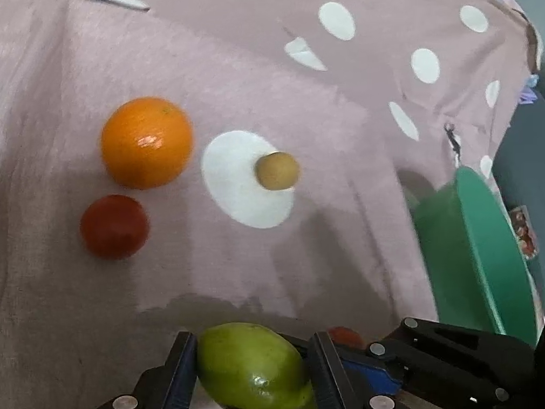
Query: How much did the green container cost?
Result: I can't tell its price from the photo.
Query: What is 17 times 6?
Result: 17 times 6 is 102.
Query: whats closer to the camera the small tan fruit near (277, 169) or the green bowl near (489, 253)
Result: Pretty sure it's the small tan fruit.
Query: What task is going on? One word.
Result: Grasping
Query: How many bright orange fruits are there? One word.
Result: One
